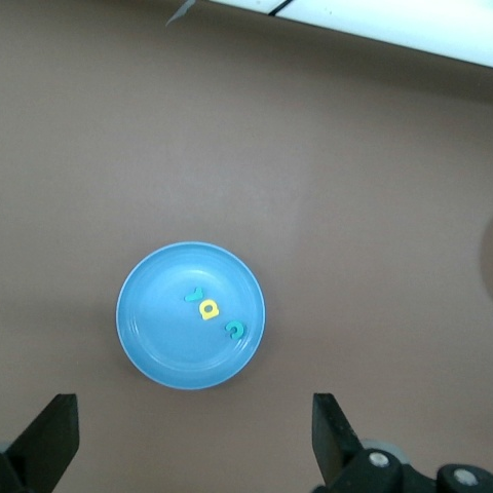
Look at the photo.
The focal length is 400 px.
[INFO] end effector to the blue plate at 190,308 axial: 38.4 cm
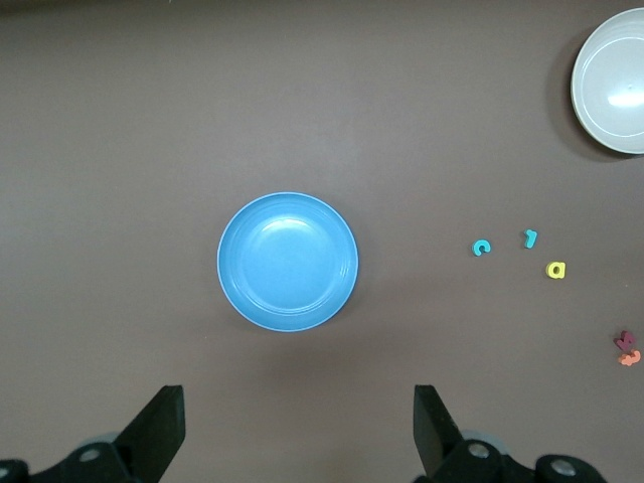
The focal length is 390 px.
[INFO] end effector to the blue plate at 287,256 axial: 40.6 cm
